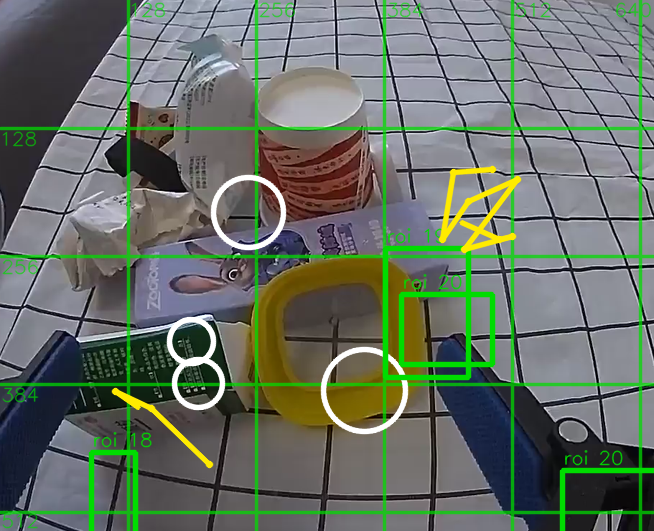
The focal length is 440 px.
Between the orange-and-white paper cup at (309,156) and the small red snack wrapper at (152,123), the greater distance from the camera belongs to the small red snack wrapper.
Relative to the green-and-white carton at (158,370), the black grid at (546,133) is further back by 13.9 cm.
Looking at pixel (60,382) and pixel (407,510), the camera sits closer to pixel (60,382).
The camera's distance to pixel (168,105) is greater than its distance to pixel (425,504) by 15.9 cm.
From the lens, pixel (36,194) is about 26.9 cm away.
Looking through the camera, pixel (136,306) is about 19.3 cm away.
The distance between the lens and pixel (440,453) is 18.3 cm.
